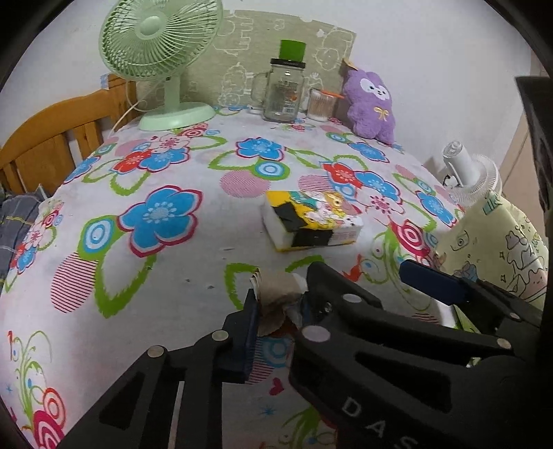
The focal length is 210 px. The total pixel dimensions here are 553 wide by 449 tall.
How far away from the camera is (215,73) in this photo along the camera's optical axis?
1.278 feet

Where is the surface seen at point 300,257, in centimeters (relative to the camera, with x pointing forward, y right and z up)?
(16.3, 1.7, -1.2)

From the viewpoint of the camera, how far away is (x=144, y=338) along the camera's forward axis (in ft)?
0.33

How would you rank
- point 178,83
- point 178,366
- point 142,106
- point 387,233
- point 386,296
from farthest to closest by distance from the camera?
point 142,106
point 178,83
point 387,233
point 386,296
point 178,366

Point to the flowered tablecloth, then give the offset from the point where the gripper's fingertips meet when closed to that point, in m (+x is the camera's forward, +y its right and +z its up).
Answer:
(166, 263), offset (0.010, -0.082, 0.019)

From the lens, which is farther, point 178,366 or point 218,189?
point 218,189

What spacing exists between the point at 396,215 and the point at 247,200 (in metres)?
0.17

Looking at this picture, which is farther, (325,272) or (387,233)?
(387,233)

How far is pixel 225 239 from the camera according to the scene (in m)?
0.16

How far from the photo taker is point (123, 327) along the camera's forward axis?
10.2 cm

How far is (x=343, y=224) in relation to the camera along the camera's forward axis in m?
0.16

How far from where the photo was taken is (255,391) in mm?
95

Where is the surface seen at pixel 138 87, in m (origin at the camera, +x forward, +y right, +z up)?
(0.354, -0.367, 0.404)

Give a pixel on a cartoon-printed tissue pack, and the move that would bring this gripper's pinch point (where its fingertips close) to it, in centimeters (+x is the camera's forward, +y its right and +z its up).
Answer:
[311,219], offset (2.5, 2.4, 5.1)

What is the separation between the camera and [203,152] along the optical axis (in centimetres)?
26.2

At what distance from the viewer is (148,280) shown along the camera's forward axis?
128 mm

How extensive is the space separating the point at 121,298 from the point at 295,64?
0.45 metres

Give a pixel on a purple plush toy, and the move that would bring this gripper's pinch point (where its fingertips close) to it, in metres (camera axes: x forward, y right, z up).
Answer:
(372, 102), offset (0.255, 0.218, 0.360)

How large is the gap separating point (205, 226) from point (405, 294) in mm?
177

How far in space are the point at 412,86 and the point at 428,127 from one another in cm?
17.7
